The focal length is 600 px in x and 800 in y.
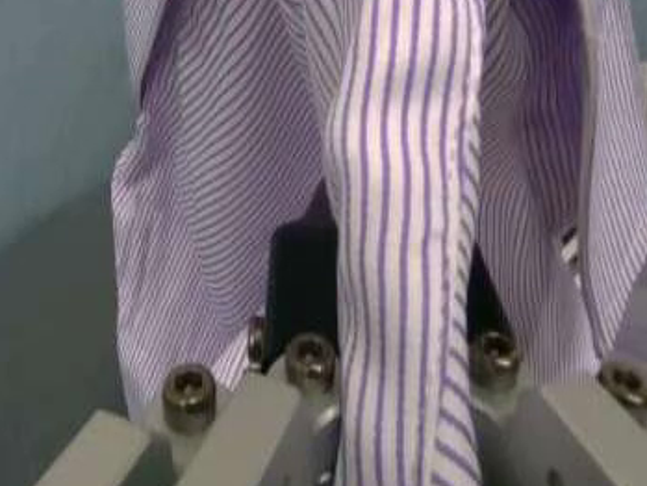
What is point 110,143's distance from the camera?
56.5 centimetres

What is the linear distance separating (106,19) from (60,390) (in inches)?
9.61

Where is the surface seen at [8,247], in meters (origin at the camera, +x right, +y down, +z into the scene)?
(-0.271, 0.003, 0.507)

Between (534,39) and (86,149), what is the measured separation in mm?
490

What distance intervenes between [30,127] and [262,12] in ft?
1.398

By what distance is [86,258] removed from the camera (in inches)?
19.85

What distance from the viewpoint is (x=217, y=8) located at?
147mm

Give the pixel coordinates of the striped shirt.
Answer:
[408,140]

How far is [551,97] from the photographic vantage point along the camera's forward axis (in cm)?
14.4

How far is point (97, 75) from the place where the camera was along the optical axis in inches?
20.85

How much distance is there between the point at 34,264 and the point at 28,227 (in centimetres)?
4.2

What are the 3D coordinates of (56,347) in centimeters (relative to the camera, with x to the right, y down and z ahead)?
(-20.0, 5.9, 44.6)

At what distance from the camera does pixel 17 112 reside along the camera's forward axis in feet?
1.592

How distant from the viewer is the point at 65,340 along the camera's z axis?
0.452m

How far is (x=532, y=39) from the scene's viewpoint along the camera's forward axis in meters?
0.139
